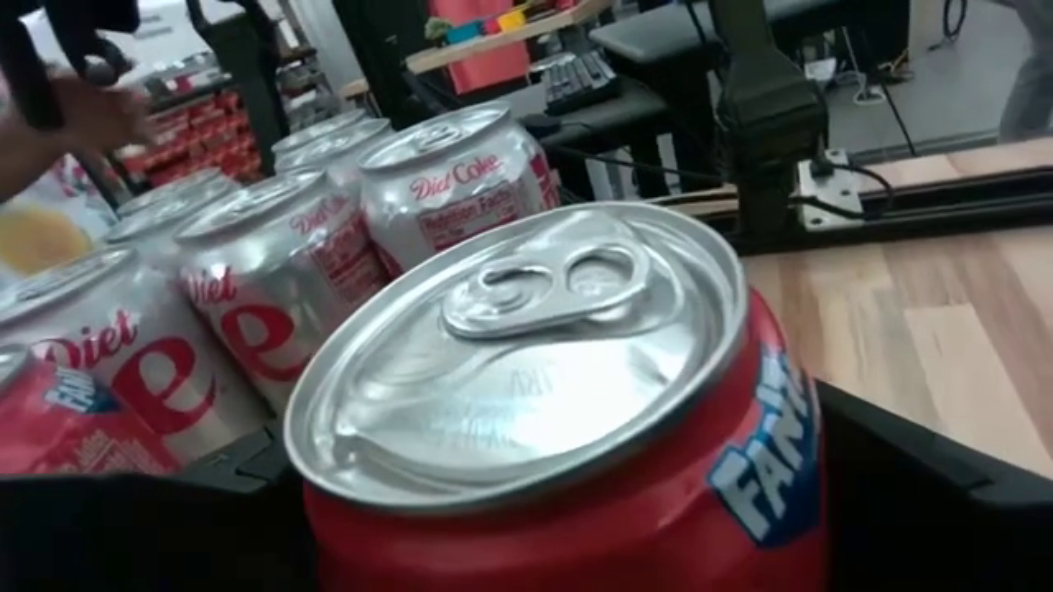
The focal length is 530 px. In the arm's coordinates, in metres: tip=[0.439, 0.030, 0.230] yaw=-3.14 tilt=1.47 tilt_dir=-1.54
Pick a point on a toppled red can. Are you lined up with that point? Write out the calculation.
Toppled red can: at (553, 434)
Spot straight below the gripper: (583, 388)
Error right in the image: about -0.001 m
Error up in the image: about -0.041 m
Image right, in the arm's axes = (cos(yaw), sin(yaw)) = (cos(-3.14), sin(-3.14)) = (-1.000, -0.002)
Image up, in the arm's axes = (-sin(yaw), cos(yaw)) = (0.002, -1.000)
Move = error right * image right + error up * image up = -0.001 * (-1.000, -0.002) + (-0.041) * (0.002, -1.000) = (0.001, 0.041) m
Goal = tip + move = (0.439, 0.030) + (0.001, 0.041) = (0.440, 0.071) m
Distance to move = sqrt(0.001^2 + 0.041^2) = 0.041 m
Lined up (within 0.02 m)? 0.041 >= 0.02, so no
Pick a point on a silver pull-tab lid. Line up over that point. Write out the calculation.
Silver pull-tab lid: at (496, 305)
Spot straight below the gripper: (583, 388)
Error right in the image: about -0.008 m
Error up in the image: about -0.016 m (as if seen from straight overhead; perspective puts the point's pixel above the landing spot)
Image right, in the arm's axes = (cos(yaw), sin(yaw)) = (cos(-3.14), sin(-3.14)) = (-1.000, -0.002)
Image up, in the arm's axes = (-sin(yaw), cos(yaw)) = (0.002, -1.000)
Move = error right * image right + error up * image up = -0.008 * (-1.000, -0.002) + (-0.016) * (0.002, -1.000) = (0.008, 0.016) m
Goal = tip + move = (0.439, 0.030) + (0.008, 0.016) = (0.447, 0.046) m
Distance to move = sqrt(0.008^2 + 0.016^2) = 0.018 m
Lined up before the move (within 0.02 m)? 0.018 < 0.02, so yes
